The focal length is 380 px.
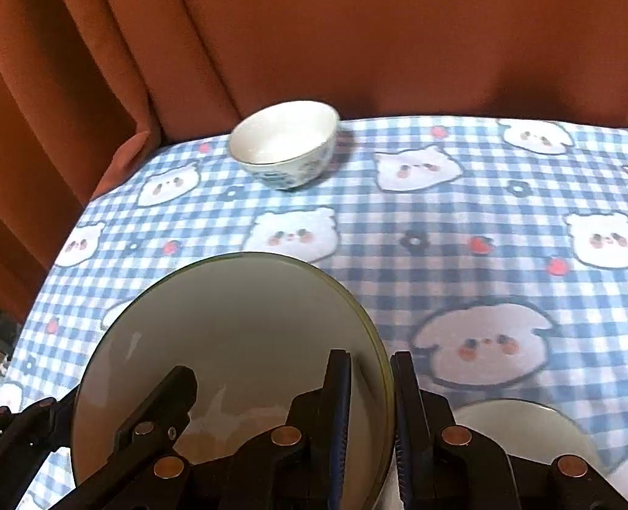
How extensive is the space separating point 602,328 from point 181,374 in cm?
32.3

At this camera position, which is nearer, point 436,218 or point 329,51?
point 436,218

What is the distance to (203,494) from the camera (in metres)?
0.06

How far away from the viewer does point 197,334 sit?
0.491ft

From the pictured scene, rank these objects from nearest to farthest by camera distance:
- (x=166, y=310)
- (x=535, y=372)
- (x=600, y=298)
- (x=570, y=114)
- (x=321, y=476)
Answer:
(x=321, y=476) < (x=166, y=310) < (x=535, y=372) < (x=600, y=298) < (x=570, y=114)

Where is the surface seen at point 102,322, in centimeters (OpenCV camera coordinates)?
(-24.3, 7.3, 37.5)

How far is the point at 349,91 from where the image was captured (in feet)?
1.54

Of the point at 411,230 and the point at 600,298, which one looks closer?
the point at 600,298

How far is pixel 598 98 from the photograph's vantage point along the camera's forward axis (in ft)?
1.23

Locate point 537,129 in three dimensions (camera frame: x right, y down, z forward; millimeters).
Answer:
(293, -174, 421)

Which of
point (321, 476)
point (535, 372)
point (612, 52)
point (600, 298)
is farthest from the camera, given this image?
point (612, 52)

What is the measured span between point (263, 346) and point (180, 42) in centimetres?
43.4

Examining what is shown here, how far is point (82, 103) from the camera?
1.670 ft

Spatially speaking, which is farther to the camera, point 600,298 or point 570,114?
point 570,114

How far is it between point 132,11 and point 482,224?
488 millimetres

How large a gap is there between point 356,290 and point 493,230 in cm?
15.0

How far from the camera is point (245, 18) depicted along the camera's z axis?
39.2 centimetres

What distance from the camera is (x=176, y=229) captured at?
0.44 m

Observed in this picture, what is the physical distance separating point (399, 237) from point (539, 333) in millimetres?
162

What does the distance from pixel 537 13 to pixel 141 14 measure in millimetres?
479

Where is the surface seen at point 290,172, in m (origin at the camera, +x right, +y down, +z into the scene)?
(-0.025, -0.083, 0.375)

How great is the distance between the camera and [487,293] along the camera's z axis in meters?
0.30

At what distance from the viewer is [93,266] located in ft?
1.43
